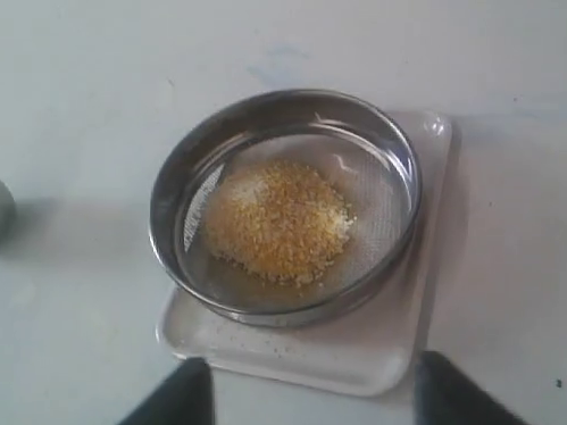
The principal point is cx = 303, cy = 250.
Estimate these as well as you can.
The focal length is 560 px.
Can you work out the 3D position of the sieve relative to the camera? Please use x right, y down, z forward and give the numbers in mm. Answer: 24, -101, 473
